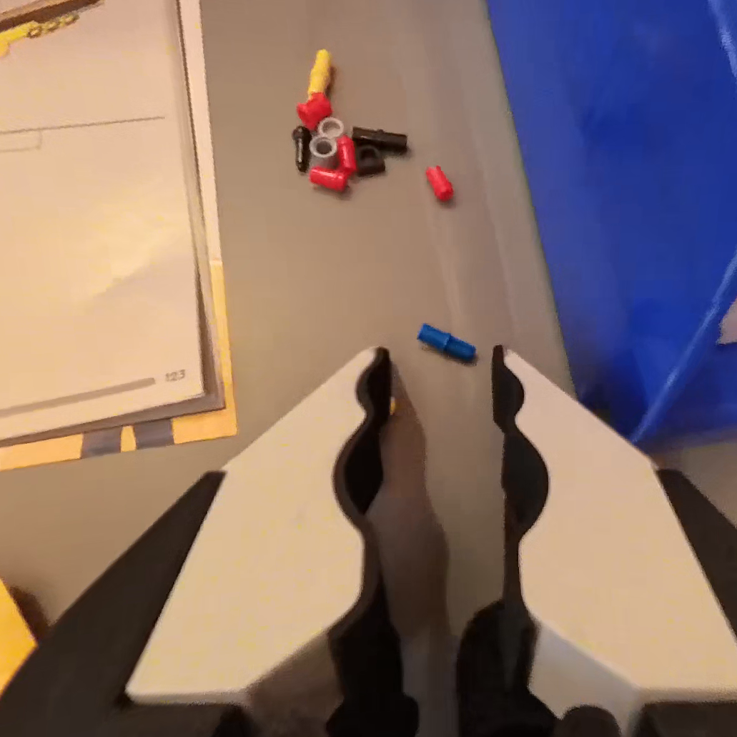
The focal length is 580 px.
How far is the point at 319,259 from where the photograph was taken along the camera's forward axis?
16.7 centimetres

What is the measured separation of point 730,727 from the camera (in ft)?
0.17

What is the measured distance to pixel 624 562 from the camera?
71mm

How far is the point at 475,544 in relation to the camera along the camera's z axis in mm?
138

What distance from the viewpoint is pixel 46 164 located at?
0.586 ft

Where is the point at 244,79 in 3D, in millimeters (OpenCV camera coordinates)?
(-33, -85, 188)

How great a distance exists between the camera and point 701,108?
0.211 ft

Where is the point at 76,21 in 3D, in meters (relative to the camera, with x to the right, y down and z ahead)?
(-0.082, -0.101, 0.195)

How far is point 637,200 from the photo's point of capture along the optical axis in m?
0.09

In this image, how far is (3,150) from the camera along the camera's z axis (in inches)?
7.10

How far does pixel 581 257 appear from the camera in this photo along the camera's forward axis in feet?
0.41

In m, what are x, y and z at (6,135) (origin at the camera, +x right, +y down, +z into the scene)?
(-0.096, -0.062, 0.182)
